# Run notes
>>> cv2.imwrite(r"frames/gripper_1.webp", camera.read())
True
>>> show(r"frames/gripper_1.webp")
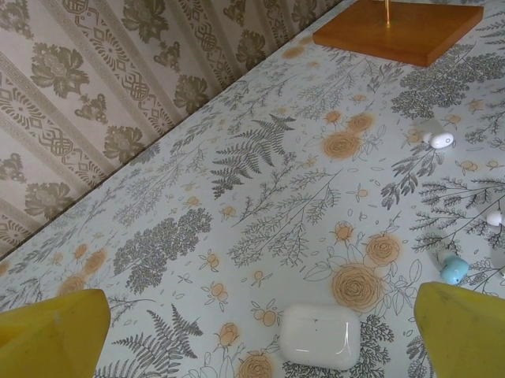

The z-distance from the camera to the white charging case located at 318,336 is 22.2 centimetres.
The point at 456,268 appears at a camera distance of 22.4 centimetres.
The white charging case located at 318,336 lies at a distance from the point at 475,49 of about 40.8 centimetres.
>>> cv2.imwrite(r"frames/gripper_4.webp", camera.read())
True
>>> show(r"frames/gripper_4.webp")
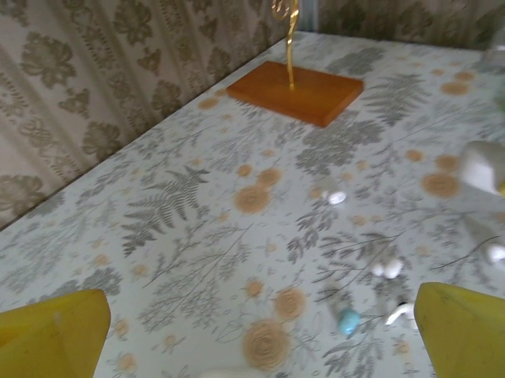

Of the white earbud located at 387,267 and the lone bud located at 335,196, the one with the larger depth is the lone bud.
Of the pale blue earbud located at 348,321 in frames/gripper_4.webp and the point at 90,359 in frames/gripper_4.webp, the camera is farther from the pale blue earbud located at 348,321 in frames/gripper_4.webp.
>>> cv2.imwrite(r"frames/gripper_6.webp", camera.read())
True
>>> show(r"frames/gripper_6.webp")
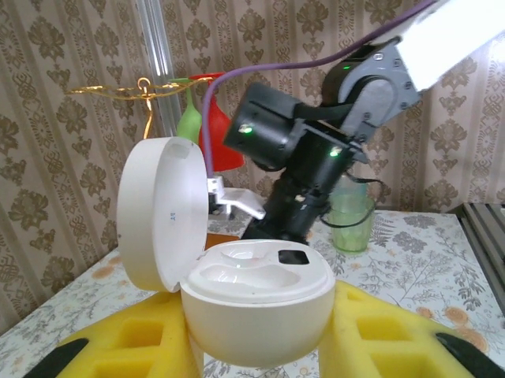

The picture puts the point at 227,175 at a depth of 89.2 centimetres.
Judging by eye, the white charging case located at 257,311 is 6.1 centimetres from the camera.
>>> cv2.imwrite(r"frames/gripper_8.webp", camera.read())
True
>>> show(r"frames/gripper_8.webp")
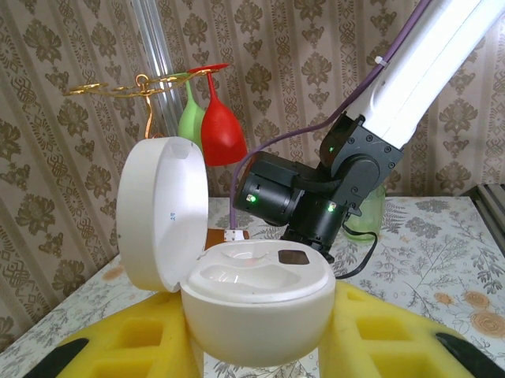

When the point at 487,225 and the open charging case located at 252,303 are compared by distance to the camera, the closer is the open charging case located at 252,303.
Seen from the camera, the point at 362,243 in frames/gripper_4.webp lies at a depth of 31.8 centimetres.
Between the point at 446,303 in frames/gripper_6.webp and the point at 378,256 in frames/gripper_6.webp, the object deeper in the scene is the point at 378,256 in frames/gripper_6.webp.
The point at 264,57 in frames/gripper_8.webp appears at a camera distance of 71.9 centimetres.
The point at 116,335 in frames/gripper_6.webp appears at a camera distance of 6.4 centimetres.
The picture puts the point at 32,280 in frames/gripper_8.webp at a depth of 51.7 centimetres.
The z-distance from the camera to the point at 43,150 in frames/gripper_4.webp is 45.0 centimetres.
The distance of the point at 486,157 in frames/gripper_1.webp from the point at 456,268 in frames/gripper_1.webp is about 13.0 centimetres.
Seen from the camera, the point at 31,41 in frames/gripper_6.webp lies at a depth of 52.4 centimetres.
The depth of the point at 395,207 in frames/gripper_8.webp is 64.9 centimetres.
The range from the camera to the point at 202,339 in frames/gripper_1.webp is 27.2 centimetres.
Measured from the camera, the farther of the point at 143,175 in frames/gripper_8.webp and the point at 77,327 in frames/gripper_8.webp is the point at 77,327 in frames/gripper_8.webp.
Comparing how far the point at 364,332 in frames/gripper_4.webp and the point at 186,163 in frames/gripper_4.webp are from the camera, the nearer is the point at 364,332 in frames/gripper_4.webp.
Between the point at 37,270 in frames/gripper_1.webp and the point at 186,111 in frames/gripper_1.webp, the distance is 32.8 centimetres.
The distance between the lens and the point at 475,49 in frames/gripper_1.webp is 39.0 centimetres.
